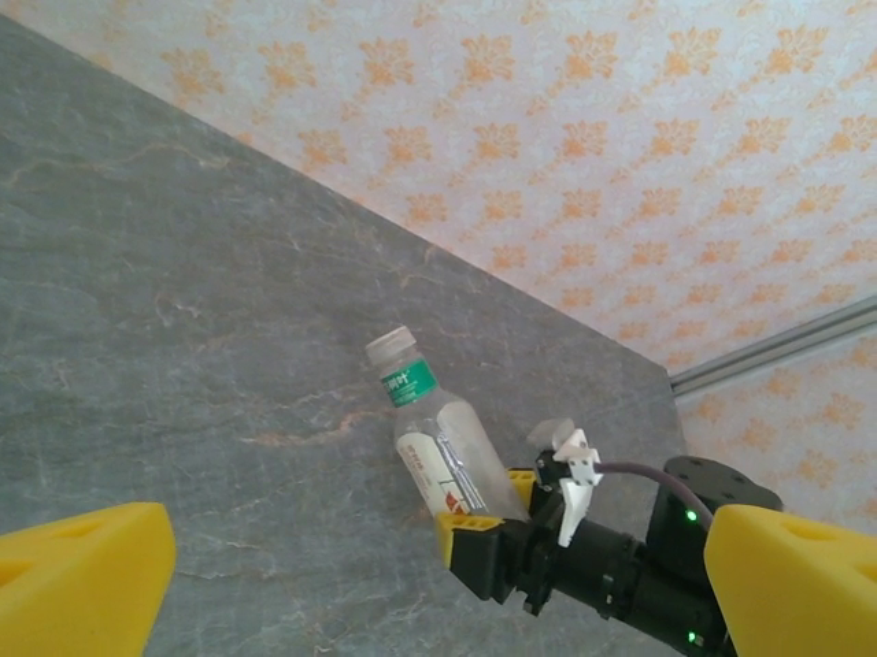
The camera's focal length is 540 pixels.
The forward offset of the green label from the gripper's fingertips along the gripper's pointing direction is 295mm.
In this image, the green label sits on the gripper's left.
